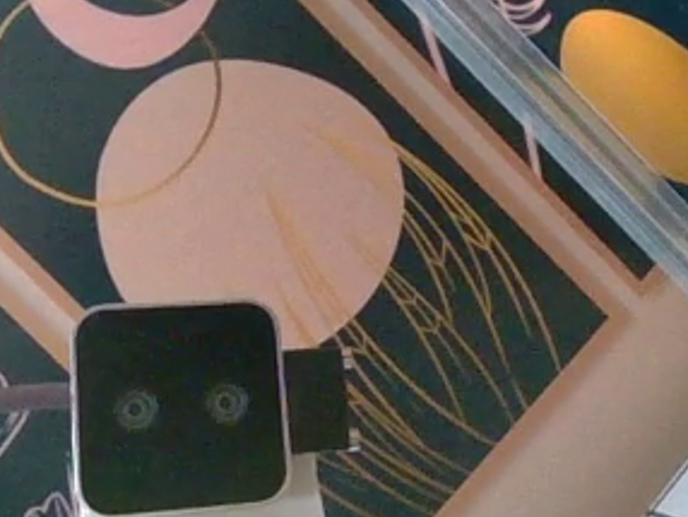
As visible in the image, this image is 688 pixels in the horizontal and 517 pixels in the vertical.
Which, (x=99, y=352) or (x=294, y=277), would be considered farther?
(x=294, y=277)

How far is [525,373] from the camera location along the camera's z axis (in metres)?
0.809

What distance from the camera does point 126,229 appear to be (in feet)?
2.495

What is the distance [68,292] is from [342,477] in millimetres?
264

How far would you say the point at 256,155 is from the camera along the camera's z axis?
31.06 inches

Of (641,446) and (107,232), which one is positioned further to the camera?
(641,446)

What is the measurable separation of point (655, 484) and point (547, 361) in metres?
0.136

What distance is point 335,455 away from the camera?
0.770 meters

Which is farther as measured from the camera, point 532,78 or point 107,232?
point 532,78

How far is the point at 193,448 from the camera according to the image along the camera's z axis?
0.188 meters

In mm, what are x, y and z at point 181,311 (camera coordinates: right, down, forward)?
(-33, 11, 193)

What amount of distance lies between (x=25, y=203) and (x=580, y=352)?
478mm

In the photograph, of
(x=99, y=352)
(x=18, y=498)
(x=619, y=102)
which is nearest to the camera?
(x=99, y=352)

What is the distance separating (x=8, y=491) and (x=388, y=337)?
0.321 m

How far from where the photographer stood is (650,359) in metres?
0.830

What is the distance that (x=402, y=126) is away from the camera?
816 mm

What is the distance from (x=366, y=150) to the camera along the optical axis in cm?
80.8

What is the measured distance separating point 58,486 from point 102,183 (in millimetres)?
239

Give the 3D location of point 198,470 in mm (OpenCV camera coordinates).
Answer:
(-29, 42, 187)

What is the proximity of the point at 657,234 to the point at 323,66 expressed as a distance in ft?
1.060

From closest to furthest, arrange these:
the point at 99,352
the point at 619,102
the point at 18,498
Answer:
the point at 99,352
the point at 18,498
the point at 619,102

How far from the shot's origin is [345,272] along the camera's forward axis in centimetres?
79.2

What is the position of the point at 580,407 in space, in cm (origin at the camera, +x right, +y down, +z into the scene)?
(20.2, 12.7, 81.2)
